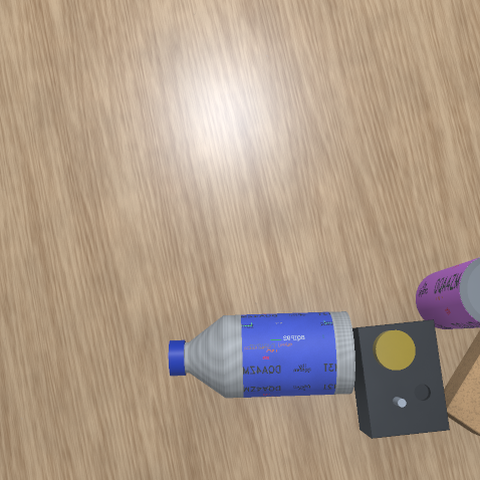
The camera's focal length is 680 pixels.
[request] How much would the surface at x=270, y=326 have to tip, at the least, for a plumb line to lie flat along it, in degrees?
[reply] approx. 47 degrees
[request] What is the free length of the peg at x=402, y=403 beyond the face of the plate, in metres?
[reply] approx. 0.02 m
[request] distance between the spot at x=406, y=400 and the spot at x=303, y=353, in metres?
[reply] approx. 0.09 m
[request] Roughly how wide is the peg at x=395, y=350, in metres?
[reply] approx. 0.03 m
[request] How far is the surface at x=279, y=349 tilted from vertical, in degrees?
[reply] approx. 82 degrees
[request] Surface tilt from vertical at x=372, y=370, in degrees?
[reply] approx. 90 degrees
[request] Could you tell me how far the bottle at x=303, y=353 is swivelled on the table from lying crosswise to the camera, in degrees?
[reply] approx. 2 degrees
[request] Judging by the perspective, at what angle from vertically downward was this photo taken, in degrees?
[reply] approx. 8 degrees
